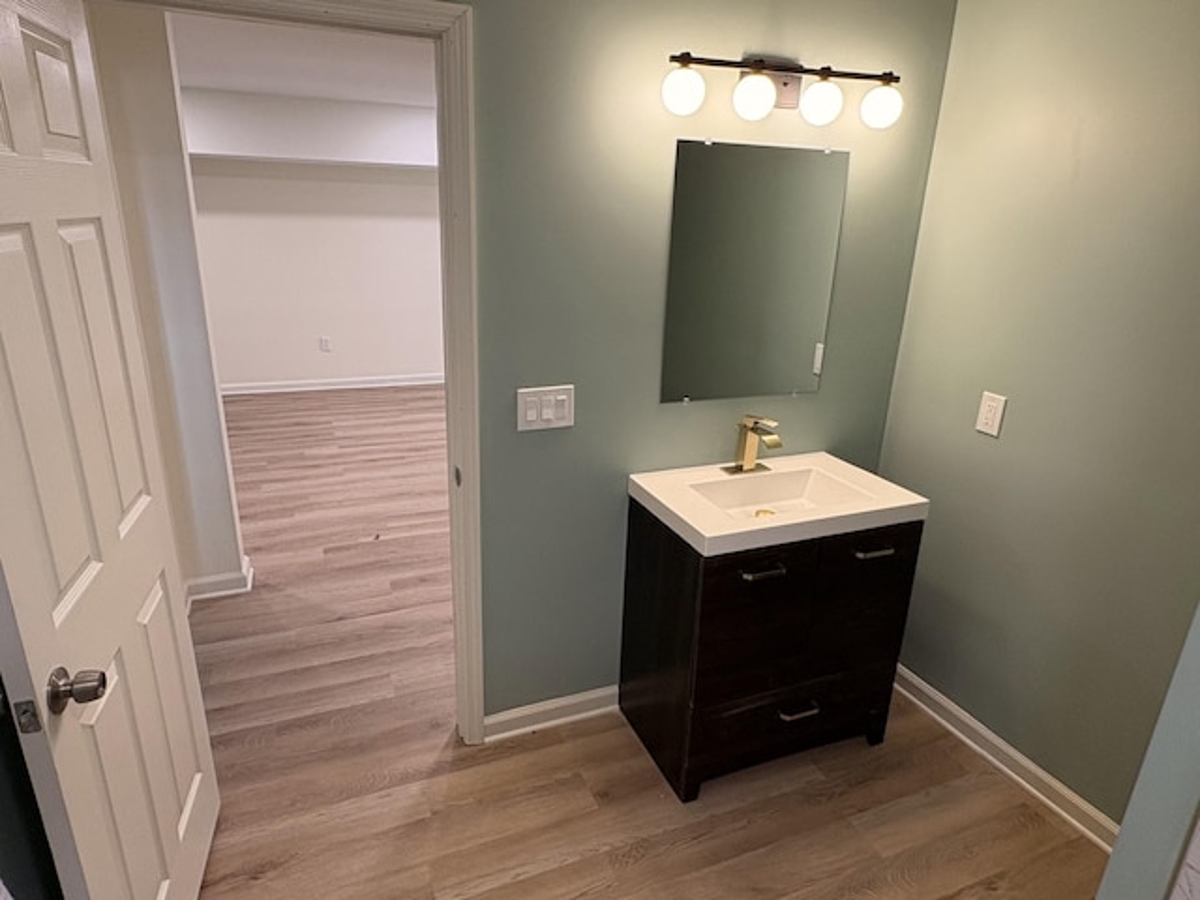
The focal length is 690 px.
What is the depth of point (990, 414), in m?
2.111
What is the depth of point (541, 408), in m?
1.977
